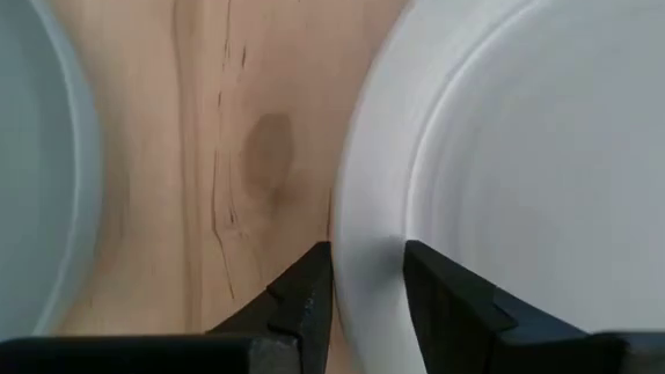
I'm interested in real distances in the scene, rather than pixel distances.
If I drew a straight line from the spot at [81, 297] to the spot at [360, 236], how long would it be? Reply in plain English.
They're about 9.7 cm apart.
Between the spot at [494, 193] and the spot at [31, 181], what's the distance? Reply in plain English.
The distance is about 15.3 cm.
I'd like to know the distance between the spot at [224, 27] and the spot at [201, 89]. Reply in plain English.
The distance is about 2.3 cm.
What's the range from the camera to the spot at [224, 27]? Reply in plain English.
Roughly 12.8 cm from the viewpoint.
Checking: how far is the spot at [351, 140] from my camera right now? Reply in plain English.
Depth: 11.1 cm.
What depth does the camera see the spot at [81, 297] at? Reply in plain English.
I'd estimate 12.7 cm.
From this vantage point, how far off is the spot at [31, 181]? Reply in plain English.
Depth: 13.0 cm.
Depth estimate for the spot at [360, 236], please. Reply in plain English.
About 10.9 cm.
